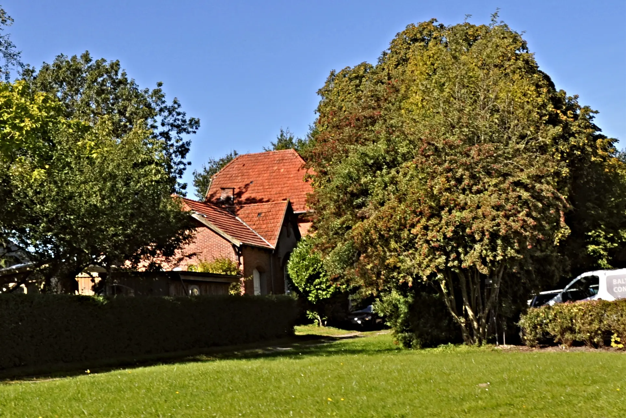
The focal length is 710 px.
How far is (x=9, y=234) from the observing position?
64.7ft

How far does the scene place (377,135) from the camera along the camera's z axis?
22422 millimetres

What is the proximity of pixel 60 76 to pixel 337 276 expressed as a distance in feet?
78.7

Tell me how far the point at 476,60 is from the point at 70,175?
1376 centimetres

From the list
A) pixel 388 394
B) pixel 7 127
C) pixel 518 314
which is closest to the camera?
pixel 388 394

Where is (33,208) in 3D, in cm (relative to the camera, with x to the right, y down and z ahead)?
(-752, 0, 1909)

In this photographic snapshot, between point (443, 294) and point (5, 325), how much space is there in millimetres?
12426

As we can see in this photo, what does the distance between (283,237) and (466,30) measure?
52.3ft

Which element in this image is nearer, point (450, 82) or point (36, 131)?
point (36, 131)

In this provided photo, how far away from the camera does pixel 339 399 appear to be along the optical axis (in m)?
11.1

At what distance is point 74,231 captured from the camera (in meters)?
19.2

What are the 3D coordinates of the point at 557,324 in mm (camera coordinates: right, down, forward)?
(6892, 3258, 20000)

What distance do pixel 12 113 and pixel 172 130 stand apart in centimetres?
2420

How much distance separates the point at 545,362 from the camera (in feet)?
49.9

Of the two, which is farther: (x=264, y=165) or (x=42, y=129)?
(x=264, y=165)

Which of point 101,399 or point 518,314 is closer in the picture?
point 101,399

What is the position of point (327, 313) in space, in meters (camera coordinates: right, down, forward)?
(0.74, 5.32, 36.00)

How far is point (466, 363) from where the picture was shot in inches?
621

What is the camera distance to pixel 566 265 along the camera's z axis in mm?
24609

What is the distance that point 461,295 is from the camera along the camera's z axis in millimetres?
22281

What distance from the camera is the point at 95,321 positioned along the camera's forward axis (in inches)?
822

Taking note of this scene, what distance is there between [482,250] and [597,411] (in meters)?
8.96

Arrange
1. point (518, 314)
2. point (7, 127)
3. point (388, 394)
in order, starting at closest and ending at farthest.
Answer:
point (388, 394), point (7, 127), point (518, 314)
